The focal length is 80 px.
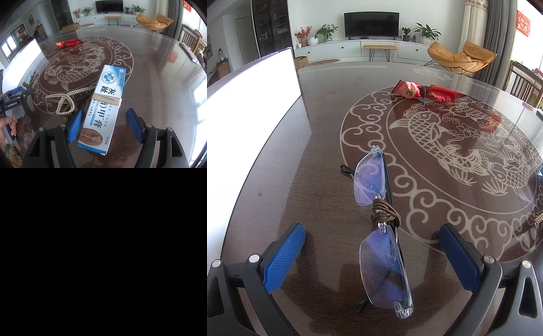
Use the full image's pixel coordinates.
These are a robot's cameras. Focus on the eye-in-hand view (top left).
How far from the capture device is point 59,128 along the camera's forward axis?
0.067 meters

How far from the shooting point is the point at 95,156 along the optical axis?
0.339ft

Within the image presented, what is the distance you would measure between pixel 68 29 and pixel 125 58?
308.9cm

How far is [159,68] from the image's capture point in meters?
0.189

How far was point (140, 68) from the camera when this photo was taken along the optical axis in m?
0.194

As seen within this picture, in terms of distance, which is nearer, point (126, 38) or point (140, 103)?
point (140, 103)

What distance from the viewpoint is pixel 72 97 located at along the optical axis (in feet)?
0.491

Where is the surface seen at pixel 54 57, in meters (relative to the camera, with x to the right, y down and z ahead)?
(-0.217, -0.136, 0.277)

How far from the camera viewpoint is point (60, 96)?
0.441 feet

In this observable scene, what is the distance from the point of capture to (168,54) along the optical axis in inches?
8.93

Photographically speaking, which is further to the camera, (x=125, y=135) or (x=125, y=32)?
(x=125, y=32)

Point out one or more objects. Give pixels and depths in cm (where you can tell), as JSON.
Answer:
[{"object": "pearl hair clip", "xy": [67, 99]}, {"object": "nail cream box", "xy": [103, 110], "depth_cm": 10.5}, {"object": "dark glossy counter", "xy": [155, 77], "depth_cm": 17.5}]

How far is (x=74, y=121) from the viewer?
85 mm

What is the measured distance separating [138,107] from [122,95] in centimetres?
4.2

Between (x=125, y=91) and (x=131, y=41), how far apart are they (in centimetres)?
24.3

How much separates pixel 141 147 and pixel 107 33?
457 millimetres

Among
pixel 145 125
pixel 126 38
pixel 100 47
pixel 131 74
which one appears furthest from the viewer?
pixel 126 38

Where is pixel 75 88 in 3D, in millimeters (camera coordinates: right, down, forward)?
(-70, 0, 180)
